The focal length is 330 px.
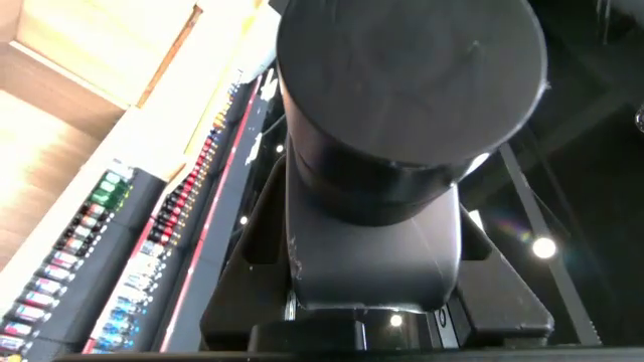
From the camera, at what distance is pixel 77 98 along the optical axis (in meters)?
0.763

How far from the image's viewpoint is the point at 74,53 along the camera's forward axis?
0.694 metres

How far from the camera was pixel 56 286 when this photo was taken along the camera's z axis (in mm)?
2000

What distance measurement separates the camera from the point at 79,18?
64.1cm

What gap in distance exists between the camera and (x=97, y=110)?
786 millimetres

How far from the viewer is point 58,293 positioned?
1.996 metres

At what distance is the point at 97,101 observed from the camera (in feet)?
2.522

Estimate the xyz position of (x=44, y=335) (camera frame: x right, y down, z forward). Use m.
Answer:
(-1.632, 0.919, 1.899)

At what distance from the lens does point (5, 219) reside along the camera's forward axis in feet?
1.935

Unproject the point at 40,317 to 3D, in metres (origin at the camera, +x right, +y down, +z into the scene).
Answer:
(-1.660, 0.814, 1.904)

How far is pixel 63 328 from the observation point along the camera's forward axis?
1971 millimetres
